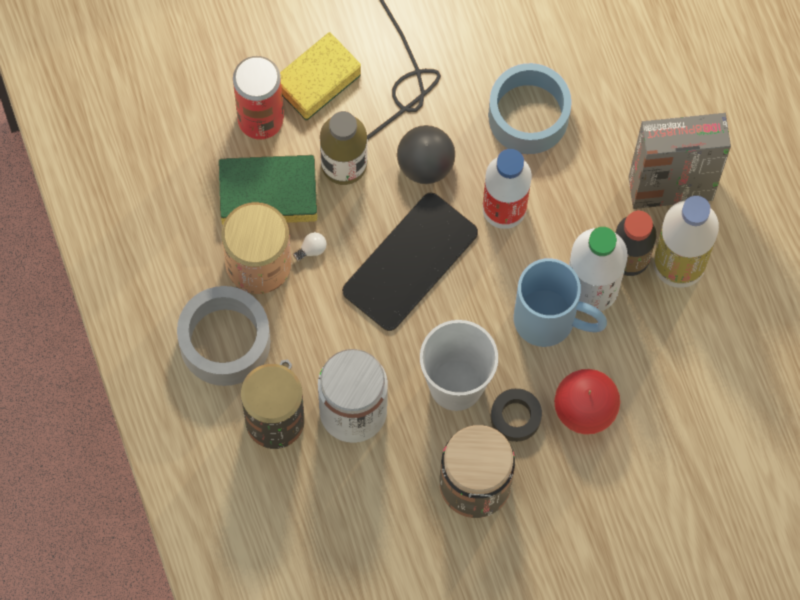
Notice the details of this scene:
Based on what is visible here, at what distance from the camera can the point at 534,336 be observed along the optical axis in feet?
11.069

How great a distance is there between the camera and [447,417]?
11.089 ft

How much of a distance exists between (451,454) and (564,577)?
20.4 cm

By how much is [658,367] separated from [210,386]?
501 millimetres

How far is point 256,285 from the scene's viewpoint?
11.103 feet

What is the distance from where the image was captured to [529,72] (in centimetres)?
345.8

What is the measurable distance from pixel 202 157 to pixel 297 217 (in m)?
0.136

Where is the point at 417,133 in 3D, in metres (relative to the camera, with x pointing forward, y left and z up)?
(3.413, -0.020, 0.187)

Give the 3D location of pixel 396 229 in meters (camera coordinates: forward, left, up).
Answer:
(3.435, 0.004, 0.080)

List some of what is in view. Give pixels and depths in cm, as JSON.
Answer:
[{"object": "box", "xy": [678, 159], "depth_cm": 330.5}, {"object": "bulb", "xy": [311, 246], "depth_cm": 341.2}]

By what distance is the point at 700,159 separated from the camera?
3.314 meters

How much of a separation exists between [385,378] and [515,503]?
8.43 inches

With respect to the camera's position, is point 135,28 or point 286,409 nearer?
point 286,409

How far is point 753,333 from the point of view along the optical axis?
3412 mm

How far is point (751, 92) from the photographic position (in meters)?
3.497

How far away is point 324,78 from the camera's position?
11.353 feet

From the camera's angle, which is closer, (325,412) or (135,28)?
(325,412)
